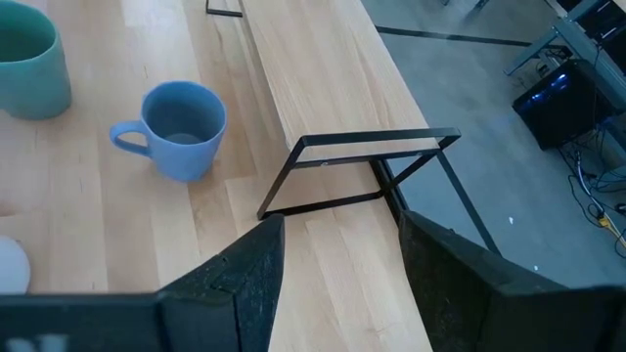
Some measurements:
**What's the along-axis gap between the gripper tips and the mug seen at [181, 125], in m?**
0.306 m.

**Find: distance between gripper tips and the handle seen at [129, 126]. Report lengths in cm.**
29.6 cm.

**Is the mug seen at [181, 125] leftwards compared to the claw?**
Yes.

